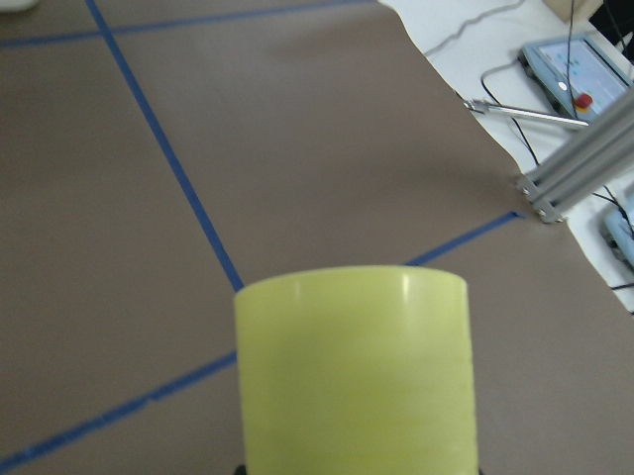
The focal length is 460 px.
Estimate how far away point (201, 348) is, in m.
0.380
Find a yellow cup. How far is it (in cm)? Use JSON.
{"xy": [355, 366], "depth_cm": 11.2}
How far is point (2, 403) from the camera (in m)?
0.323
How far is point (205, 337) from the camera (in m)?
0.385
